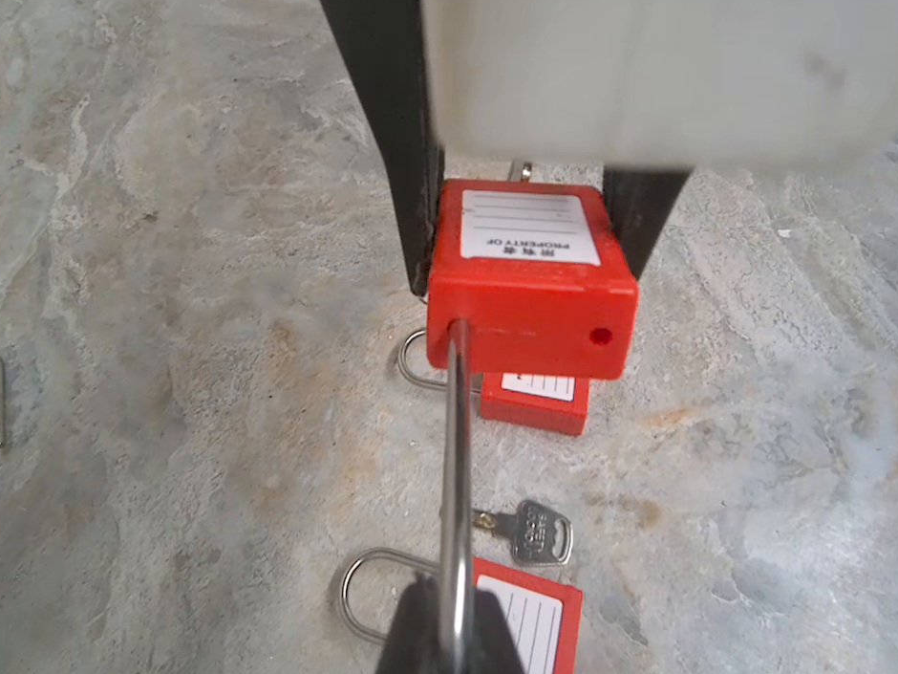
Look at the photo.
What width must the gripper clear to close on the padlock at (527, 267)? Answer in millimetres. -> ~36 mm.
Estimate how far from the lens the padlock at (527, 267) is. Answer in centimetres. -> ~11.6 cm.
